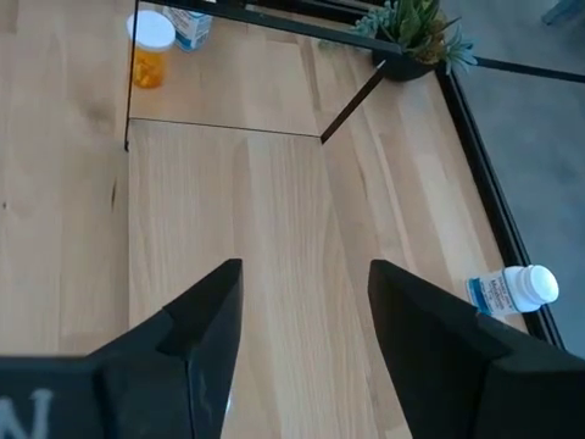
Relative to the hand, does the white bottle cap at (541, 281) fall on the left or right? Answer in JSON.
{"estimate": "right"}

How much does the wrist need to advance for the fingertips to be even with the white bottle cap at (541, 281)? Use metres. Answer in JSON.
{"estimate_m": 0.268}

